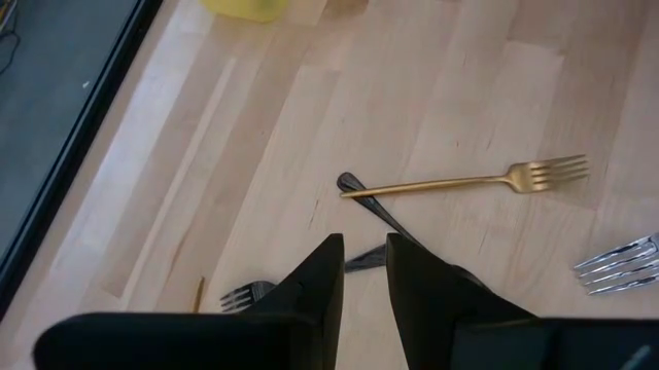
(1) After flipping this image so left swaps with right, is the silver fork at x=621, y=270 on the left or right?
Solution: Left
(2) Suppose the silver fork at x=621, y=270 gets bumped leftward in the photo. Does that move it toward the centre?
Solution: Yes
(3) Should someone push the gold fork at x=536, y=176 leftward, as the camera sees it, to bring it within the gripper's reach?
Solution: Yes
